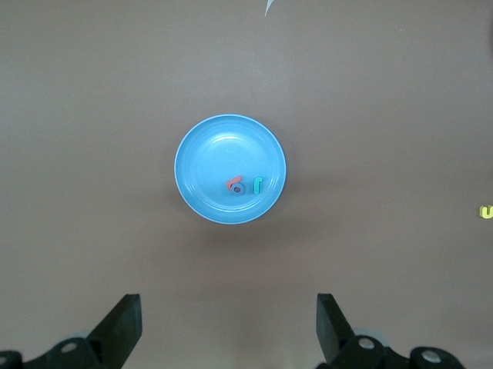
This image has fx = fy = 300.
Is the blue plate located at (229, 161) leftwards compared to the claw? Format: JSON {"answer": true}
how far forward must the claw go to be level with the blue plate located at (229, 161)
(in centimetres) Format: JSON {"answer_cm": 38.5}
